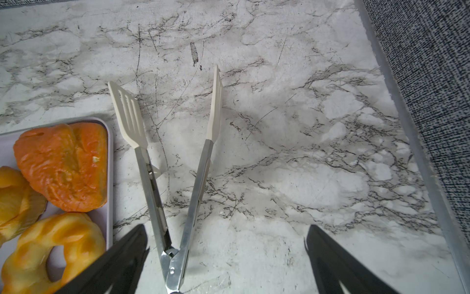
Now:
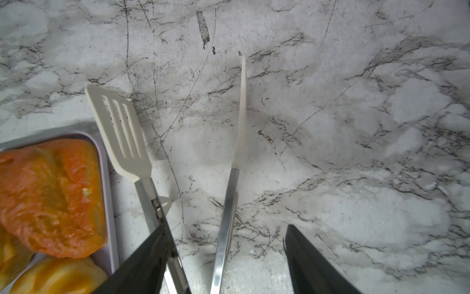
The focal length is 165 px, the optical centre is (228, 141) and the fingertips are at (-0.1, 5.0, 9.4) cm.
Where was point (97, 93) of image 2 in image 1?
[115, 87]
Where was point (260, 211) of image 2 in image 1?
[229, 181]
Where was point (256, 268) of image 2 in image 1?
[224, 226]
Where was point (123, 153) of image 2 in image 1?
[129, 128]
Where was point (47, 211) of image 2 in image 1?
[65, 168]
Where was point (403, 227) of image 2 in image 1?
[335, 193]
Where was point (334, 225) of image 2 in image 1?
[285, 192]
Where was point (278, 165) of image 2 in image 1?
[244, 147]
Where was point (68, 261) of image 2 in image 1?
[73, 214]
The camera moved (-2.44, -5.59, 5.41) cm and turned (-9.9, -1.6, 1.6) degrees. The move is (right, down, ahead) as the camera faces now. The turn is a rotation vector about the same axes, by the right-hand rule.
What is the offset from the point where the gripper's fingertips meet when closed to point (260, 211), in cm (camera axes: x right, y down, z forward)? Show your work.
Match in image 1: (229, 181)
Lens distortion: small
Corrected for the turn = (229, 181) rotated by (9.9, 1.6, -1.6) degrees = (234, 152)
Parallax in y = 152 - 211 = -59 px
Pixels from centre = 152 - 141 = 11 px
Depth = (focal length * move down - pixels from centre * move ahead) / parallax = (165 * (-5.59) - 11 * 5.41) / (-59) = (-922.35 - 59.51) / (-59) = -981.86 / (-59) = 16.6 cm
Right of the camera: about 3.3 cm
Down from the camera: about 6.6 cm
From the fingertips = (right, down, depth) - fingertips = (3.3, 6.6, 16.6) - (-0.1, 5.0, 9.4) = (3.4, 1.6, 7.2) cm
Between the fingers? no
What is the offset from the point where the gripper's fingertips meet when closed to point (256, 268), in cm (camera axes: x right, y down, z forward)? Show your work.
Match in image 1: (224, 226)
Lens distortion: small
Corrected for the turn = (224, 226) rotated by (9.9, 1.6, -1.6) degrees = (231, 193)
Parallax in y = 193 - 268 = -75 px
Pixels from centre = 193 - 141 = 52 px
Depth = (focal length * move down - pixels from centre * move ahead) / parallax = (165 * (-5.59) - 52 * 5.41) / (-75) = (-922.35 - 281.32) / (-75) = -1203.67 / (-75) = 16.0 cm
Right of the camera: about 2.7 cm
Down from the camera: about 11.6 cm
From the fingertips = (right, down, depth) - fingertips = (2.7, 11.6, 16.0) - (-0.1, 5.0, 9.4) = (2.8, 6.6, 6.6) cm
Between the fingers? no
